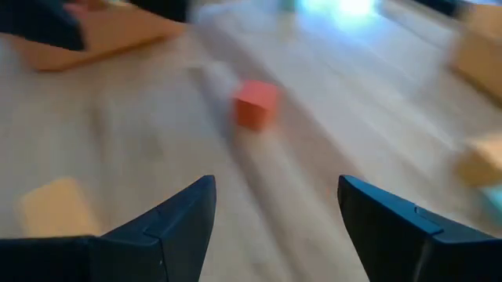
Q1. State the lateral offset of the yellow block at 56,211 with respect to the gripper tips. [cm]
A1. Left 13.4 centimetres

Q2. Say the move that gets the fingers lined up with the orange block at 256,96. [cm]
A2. Left 1.0 centimetres and up 1.7 centimetres

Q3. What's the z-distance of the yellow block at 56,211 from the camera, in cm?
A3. Roughly 15.6 centimetres

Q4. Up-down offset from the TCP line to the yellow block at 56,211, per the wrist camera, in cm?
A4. Down 4.0 centimetres

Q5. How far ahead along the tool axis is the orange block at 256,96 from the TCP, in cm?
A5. Roughly 11.5 centimetres

